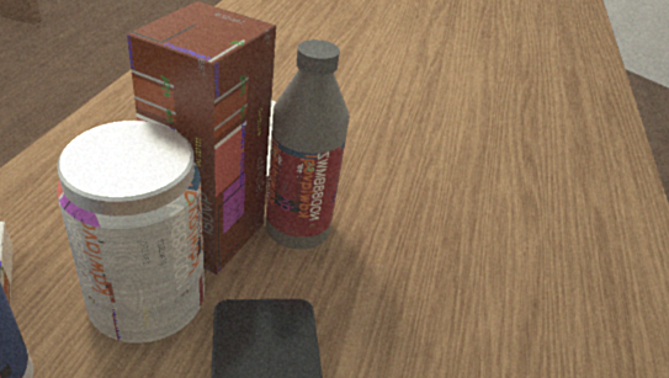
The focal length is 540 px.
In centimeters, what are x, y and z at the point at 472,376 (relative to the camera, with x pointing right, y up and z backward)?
(9.5, -13.2, -39.2)

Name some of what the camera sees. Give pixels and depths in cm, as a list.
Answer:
- jar [134, 228]: 29.6 cm
- bottle [307, 149]: 39.4 cm
- box [214, 108]: 32.8 cm

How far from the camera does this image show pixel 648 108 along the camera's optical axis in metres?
2.122

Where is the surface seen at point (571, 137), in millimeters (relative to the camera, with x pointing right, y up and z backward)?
(276, 62, -662)

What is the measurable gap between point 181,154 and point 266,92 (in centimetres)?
9.2

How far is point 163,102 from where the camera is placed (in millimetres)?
345

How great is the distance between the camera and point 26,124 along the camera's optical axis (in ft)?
5.121

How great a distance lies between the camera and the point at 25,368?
1.069ft

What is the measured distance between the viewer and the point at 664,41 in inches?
88.11

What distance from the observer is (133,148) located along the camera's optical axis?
0.320 metres

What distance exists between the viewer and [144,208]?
0.295 meters

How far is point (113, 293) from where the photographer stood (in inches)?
12.99
